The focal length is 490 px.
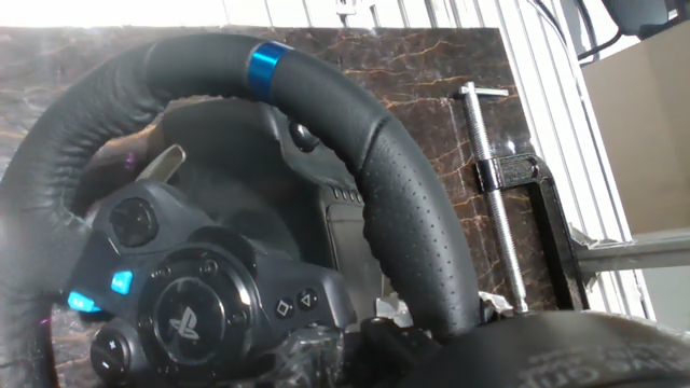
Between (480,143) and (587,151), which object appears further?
(587,151)

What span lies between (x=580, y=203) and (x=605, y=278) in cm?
11.1

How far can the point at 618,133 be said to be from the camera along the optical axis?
5.727 ft

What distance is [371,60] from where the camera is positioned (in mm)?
540

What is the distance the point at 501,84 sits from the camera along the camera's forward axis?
65.4 cm

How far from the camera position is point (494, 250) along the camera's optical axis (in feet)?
1.92

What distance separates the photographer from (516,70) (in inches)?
26.72

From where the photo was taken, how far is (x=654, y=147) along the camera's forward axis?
1.65 metres

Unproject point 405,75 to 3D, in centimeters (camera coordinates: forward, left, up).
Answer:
(56.3, -6.2, 14.0)

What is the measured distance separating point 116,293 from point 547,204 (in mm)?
530

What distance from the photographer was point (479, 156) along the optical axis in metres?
0.59

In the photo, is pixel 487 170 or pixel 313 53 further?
pixel 487 170

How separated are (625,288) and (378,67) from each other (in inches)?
19.33

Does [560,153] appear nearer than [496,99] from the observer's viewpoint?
No

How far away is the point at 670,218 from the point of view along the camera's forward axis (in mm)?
1644

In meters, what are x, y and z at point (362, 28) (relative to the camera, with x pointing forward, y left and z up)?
(0.543, -0.012, 0.187)

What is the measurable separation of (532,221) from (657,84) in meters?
1.33

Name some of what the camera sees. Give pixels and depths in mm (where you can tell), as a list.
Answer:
- metal clamp (501, 171): 589 mm
- hub (190, 313)
